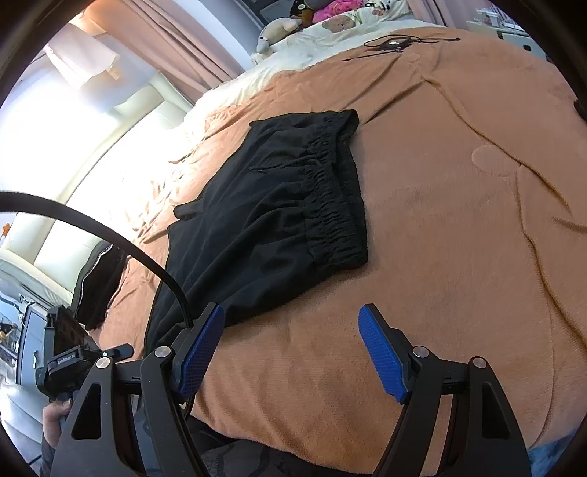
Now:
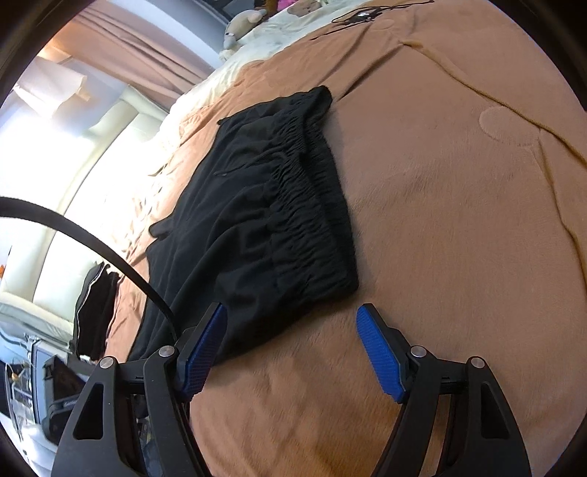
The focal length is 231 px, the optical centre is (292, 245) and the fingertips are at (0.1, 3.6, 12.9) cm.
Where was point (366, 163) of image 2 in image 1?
[380, 178]
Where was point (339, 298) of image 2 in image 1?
[354, 267]
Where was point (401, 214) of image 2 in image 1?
[402, 216]
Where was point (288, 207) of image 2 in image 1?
[320, 201]
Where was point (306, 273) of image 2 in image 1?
[332, 246]
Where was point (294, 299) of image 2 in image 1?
[321, 264]
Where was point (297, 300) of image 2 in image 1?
[323, 265]
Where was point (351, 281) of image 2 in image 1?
[363, 255]
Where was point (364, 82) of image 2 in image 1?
[387, 111]
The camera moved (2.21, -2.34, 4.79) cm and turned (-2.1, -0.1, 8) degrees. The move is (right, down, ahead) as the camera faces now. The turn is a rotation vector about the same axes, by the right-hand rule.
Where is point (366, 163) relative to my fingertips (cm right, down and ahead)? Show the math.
Same point in image 1: (380, 178)
Lens distortion: small
Without the rotation = (380, 178) rotated by (2.1, 0.1, -8) degrees = (371, 157)
Parallax in y = 157 − 163 = -6 px, too small to triangulate
Depth by eye ≈ 14.8 cm
Right of the camera ≈ 5.1 cm
Down from the camera ≈ -5.7 cm
From the fingertips = (right, down, depth) − fingertips = (5.1, -5.7, 14.8) − (0.1, 3.6, 12.9) = (5.0, -9.3, 1.9) cm
Is that point where the fingertips would close? no
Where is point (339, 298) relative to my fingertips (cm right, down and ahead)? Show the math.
Same point in image 1: (354, 267)
Lens distortion: small
Without the rotation = (354, 267) rotated by (2.1, 0.1, -8) degrees = (356, 250)
Parallax in y = 250 − 298 = -48 px
Pixels from centre = 250 − 245 = 5 px
Depth = (focal length × move down − pixels from centre × move ahead) / parallax = (231 × (-2.34) − 5 × 4.79) / (-48) = (-540.54 − 23.95) / (-48) = -564.49 / (-48) = 11.8 cm
Right of the camera = (x − centre x) × depth / focal length = (339 − 292) × 11.8 / 231 = 2.4 cm
Down from the camera = (y − centre y) × depth / focal length = (298 − 245) × 11.8 / 231 = 2.7 cm
From the fingertips = (right, down, depth) − fingertips = (2.4, 2.7, 11.8) − (0.1, 3.6, 12.9) = (2.3, -0.9, -1.1) cm
Is that point where the fingertips would close? maybe
